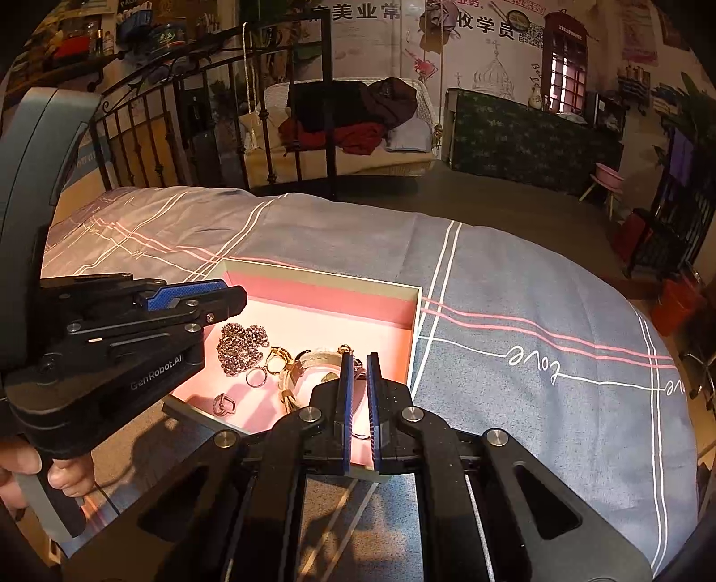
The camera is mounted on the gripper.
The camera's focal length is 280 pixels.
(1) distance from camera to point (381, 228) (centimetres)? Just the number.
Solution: 39.0
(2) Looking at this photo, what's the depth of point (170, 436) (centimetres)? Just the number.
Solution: 16.3
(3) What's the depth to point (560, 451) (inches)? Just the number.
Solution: 6.0
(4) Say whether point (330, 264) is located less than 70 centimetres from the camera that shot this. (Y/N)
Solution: Y
